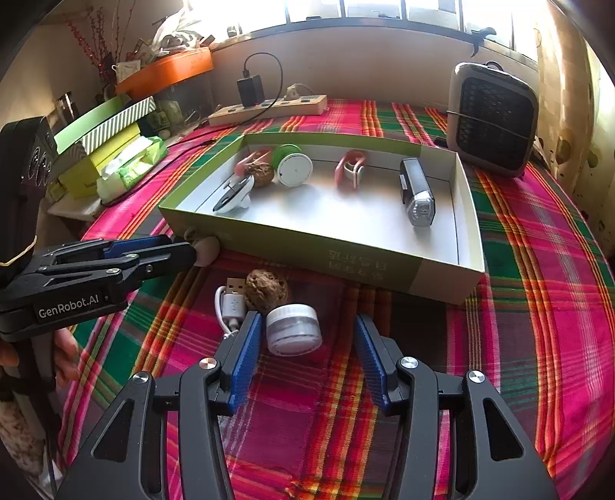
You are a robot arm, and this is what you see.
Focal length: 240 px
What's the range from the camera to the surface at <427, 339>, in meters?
Estimated at 0.116 meters.

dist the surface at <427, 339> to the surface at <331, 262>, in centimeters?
It comes to 7.3 centimeters.

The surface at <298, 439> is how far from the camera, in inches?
3.6 inches or so.

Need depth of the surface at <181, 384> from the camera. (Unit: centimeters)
The surface at <181, 384> sits about 6.2 centimeters away.

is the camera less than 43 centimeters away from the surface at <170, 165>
Yes

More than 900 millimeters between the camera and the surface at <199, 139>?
No

